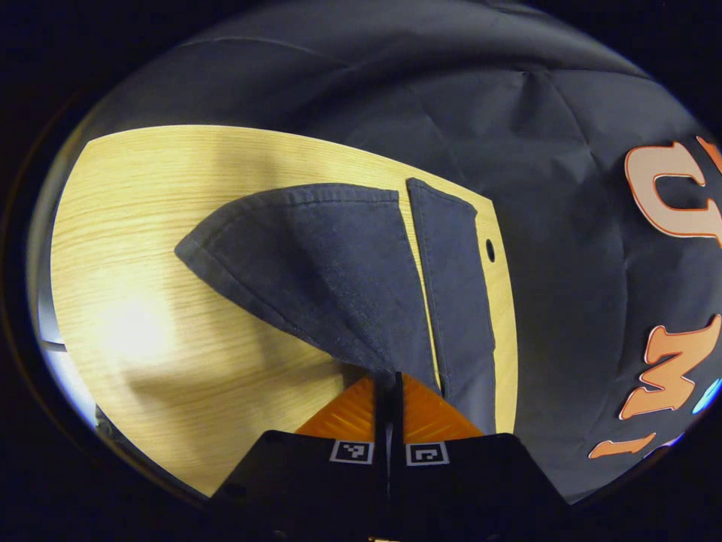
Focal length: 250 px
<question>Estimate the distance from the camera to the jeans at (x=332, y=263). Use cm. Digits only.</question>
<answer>17.2</answer>
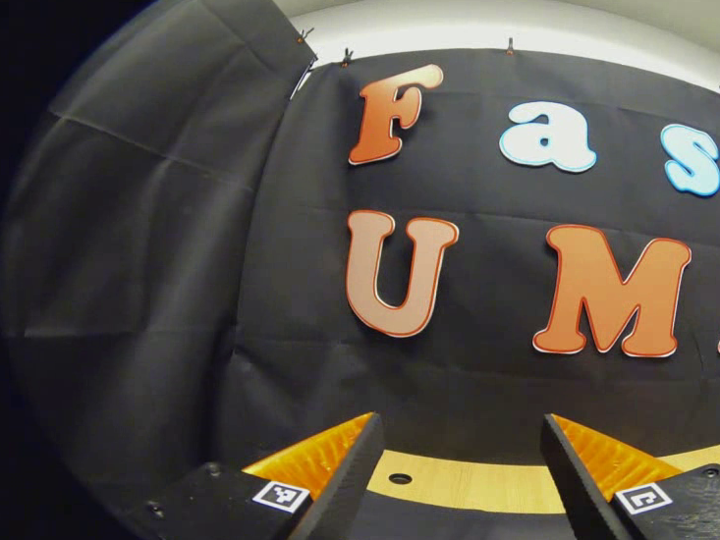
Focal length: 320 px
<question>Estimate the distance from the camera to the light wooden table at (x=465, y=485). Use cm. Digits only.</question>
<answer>54.5</answer>
